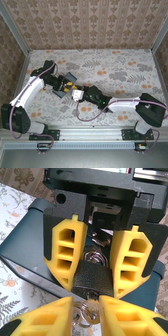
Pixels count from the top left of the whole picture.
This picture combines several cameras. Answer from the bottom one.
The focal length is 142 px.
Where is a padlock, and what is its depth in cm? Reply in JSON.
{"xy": [93, 276], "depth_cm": 10.5}
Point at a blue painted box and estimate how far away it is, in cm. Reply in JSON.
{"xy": [22, 245], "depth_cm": 13.3}
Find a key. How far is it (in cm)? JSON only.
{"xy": [93, 306], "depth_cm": 9.9}
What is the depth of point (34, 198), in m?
0.475
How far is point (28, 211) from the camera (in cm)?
15.0
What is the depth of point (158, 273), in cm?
14.9
